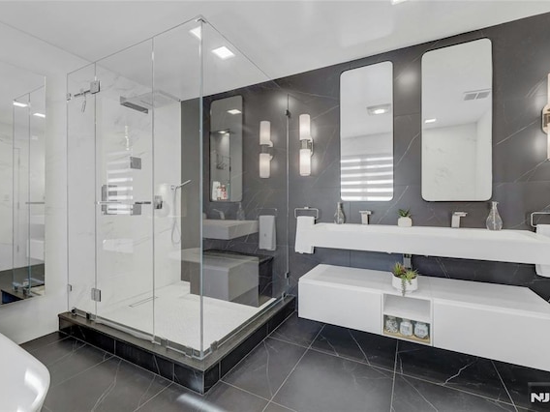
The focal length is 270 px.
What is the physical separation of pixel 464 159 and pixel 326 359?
6.32 ft

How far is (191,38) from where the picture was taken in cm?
196

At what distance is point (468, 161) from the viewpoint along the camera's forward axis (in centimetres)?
213

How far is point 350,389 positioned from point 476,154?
78.3 inches

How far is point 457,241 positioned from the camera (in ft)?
5.72

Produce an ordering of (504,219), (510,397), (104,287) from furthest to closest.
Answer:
(104,287) > (504,219) > (510,397)

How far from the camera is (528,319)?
5.00 feet

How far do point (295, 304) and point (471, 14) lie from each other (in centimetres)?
287

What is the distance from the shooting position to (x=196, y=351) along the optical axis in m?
1.75

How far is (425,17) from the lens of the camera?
6.44 ft

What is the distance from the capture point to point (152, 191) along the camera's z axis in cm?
235

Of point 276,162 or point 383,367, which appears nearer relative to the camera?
point 383,367

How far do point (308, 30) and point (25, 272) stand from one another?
2.98 m

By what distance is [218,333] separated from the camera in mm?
1966

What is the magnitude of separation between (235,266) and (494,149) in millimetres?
2300

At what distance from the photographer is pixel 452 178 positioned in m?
2.18

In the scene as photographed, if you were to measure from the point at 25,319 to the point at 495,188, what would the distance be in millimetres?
3910

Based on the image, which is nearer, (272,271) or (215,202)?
(215,202)

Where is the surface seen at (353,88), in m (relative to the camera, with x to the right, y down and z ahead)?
(0.77, -1.14, 2.56)

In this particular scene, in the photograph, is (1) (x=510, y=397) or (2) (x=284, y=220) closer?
(1) (x=510, y=397)

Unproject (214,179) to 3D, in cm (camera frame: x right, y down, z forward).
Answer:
(-47, -21, 210)

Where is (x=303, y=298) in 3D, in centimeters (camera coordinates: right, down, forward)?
(24, 77, 221)

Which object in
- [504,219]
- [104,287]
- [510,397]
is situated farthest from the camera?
[104,287]
